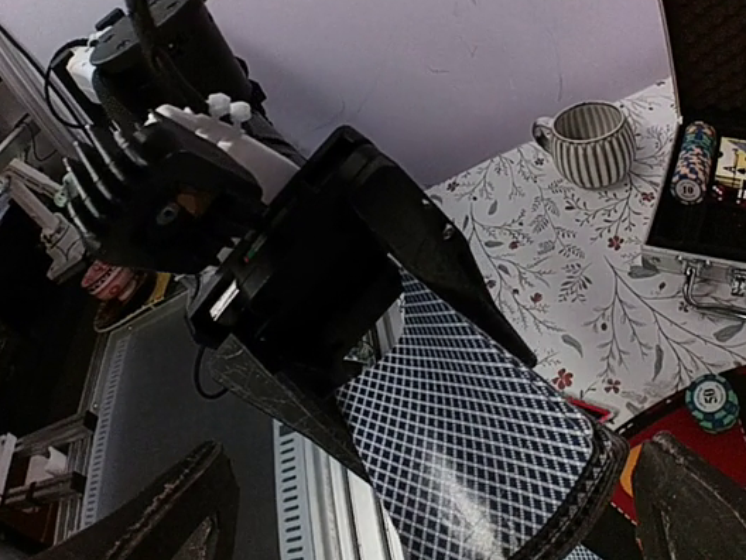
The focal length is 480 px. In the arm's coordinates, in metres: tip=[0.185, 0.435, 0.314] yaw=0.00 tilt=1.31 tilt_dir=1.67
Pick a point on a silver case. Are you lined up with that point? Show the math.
Silver case: pixel (724, 270)
Where the gripper would land if lowered vertically: (462, 493)
Offset right in the picture ≈ 0.182 m
Offset up in the picture ≈ 0.223 m
Picture right, in the arm's axes = (cos(yaw), sin(yaw)) = (cos(0.00), sin(0.00)) = (1.000, 0.000)
Picture up, in the arm's axes = (-sin(yaw), cos(yaw)) = (0.000, 1.000)
Move = offset right × picture right + offset up × picture up = 0.182 × (1.000, 0.000) + 0.223 × (0.000, 1.000) = (0.182, 0.223) m
Goal = tip + move = (0.185, 0.435) + (0.182, 0.223) = (0.367, 0.658) m
Distance to move = √(0.182² + 0.223²) = 0.288 m
Lined up (within 0.02 m)? 0.288 ≥ 0.02, so no
